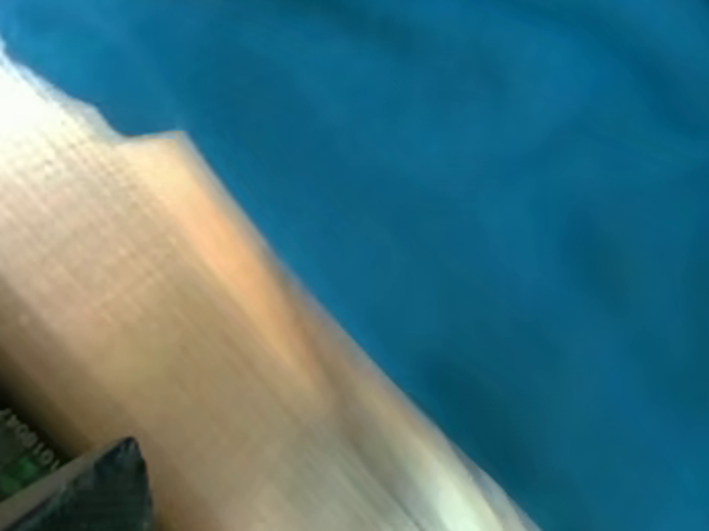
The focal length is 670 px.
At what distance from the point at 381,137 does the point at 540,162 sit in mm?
49

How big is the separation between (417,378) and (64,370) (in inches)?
4.91

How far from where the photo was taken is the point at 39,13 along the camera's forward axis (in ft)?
0.578

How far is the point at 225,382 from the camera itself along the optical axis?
0.244 meters

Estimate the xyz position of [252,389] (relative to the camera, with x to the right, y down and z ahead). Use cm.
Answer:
(-3.5, 4.4, 24.4)

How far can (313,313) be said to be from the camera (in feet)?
0.756

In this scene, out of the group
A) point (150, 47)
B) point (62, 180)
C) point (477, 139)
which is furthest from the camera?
point (62, 180)

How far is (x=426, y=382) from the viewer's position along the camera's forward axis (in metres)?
0.232

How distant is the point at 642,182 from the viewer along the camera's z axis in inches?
7.69

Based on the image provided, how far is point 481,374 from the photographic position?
0.755ft

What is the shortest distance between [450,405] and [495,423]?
18 mm

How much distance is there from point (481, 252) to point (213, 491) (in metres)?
0.139

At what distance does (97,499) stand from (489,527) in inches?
8.02

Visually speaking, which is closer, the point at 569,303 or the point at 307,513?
the point at 569,303

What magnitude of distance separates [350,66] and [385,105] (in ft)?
0.049

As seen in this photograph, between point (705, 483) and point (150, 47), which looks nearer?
point (150, 47)

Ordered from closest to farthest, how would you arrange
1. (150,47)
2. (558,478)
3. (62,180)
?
(150,47) → (62,180) → (558,478)

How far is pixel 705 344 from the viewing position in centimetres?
21.6

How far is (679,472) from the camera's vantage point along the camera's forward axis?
0.238m

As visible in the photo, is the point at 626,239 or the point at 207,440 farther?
the point at 207,440

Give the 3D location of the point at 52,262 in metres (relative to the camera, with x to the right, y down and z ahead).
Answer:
(-0.099, -0.001, 0.233)

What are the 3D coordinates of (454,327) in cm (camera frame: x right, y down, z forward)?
(3.4, 2.1, 22.4)

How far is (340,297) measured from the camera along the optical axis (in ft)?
0.716
